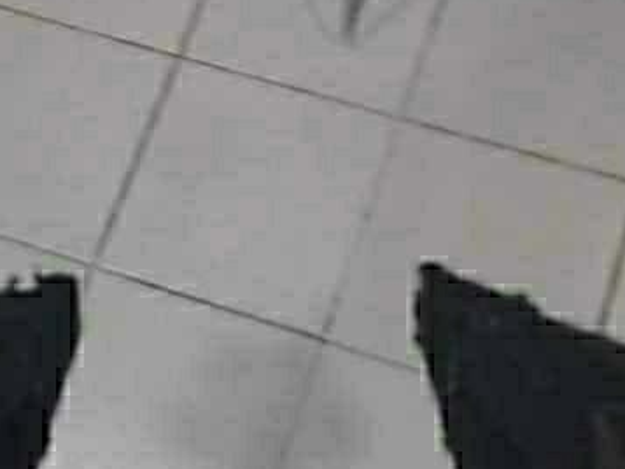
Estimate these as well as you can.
Q1. How far off is point column 459, row 195 from whoever took this picture?
1: 5.24 m
2: 2.65 m
3: 1.34 m
A1. 3

Q2. What is the distance between point column 174, row 216 and point column 449, row 140, measured point to point?
1: 0.09 m
2: 0.17 m
3: 0.34 m
A2. 3

Q3. Give me the range from the camera to point column 168, row 305.
1: 0.68 m
2: 1.31 m
A3. 2

